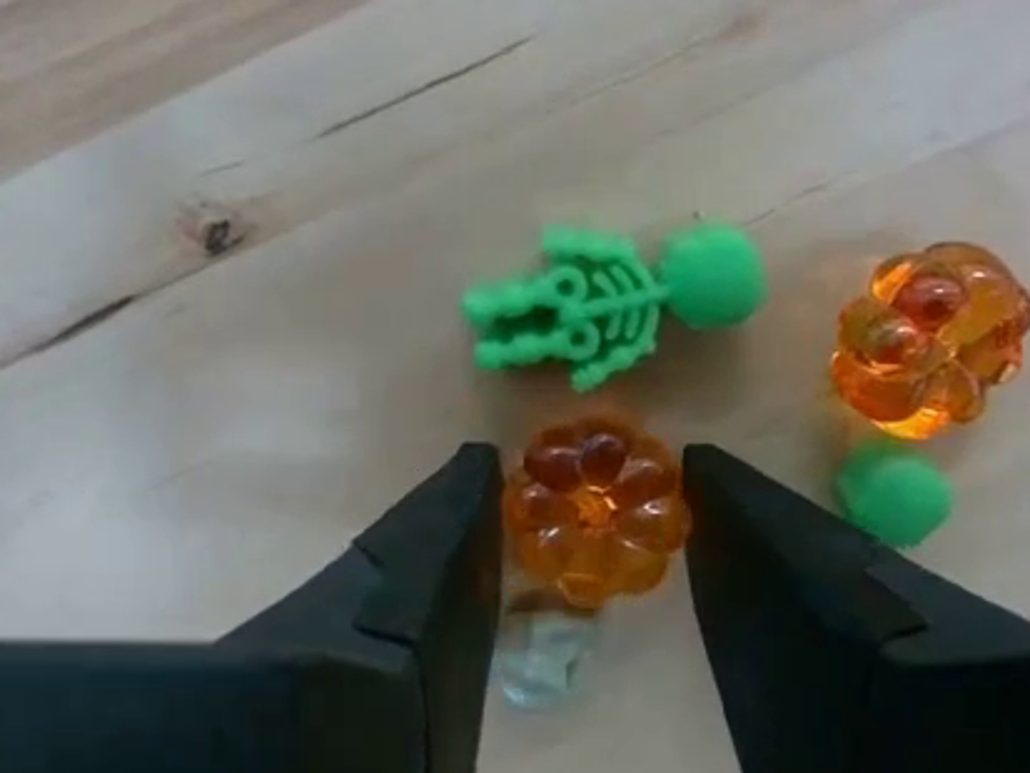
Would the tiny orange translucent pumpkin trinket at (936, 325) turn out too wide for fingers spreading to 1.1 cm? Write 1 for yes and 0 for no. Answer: 1
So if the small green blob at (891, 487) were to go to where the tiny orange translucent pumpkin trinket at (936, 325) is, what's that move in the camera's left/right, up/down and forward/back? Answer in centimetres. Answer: Right by 0.2 cm, up by 1.9 cm and back by 0.6 cm.
